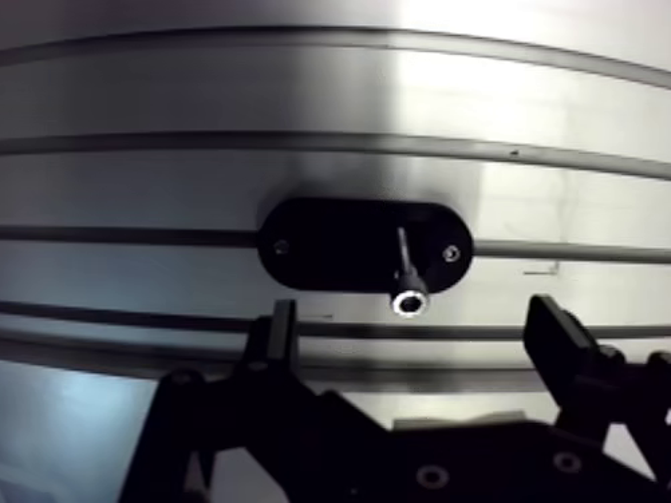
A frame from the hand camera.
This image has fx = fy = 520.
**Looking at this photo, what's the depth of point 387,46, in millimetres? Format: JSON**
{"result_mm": 222}

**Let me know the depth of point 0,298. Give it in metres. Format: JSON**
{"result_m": 0.268}

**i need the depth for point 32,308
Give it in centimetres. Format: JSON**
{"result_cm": 27.1}

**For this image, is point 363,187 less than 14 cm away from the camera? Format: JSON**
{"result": false}

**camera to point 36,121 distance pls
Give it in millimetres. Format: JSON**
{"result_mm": 230}

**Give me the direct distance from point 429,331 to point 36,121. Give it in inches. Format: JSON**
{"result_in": 9.5}

